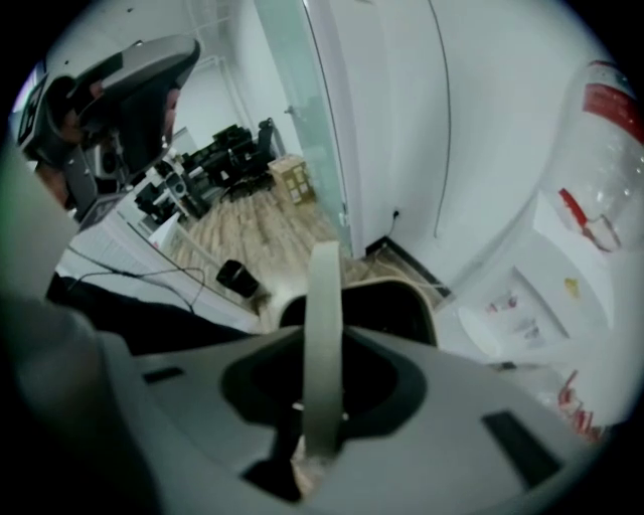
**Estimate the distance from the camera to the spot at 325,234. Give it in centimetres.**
136.9

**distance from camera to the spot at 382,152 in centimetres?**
61.4

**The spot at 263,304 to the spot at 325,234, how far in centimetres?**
79.0

